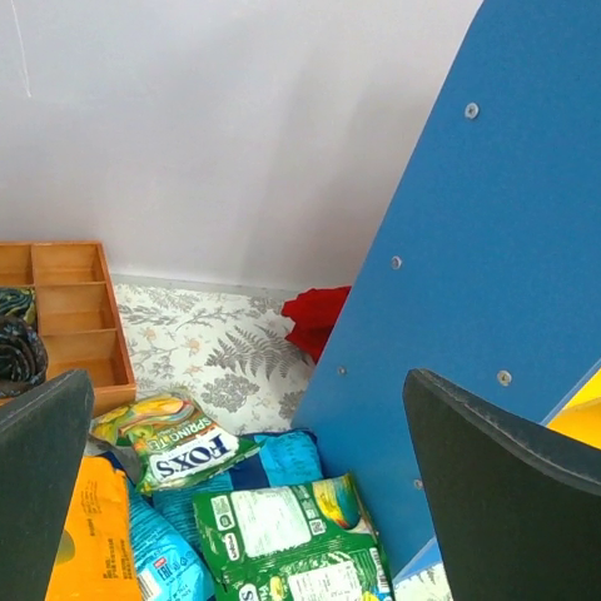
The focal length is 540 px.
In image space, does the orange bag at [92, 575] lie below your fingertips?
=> yes
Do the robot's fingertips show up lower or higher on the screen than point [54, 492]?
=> higher
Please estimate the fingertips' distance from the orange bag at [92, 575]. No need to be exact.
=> about 29 centimeters
